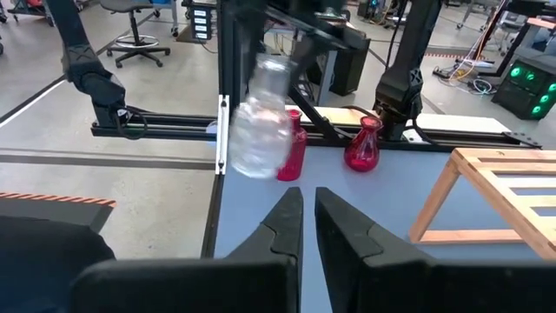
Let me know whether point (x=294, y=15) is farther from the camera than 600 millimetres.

No

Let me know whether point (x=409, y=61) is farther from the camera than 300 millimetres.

Yes

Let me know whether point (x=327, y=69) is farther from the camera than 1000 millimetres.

Yes

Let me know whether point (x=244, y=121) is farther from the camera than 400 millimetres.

No

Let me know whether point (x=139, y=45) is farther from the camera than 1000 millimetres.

Yes

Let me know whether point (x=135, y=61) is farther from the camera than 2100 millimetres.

Yes

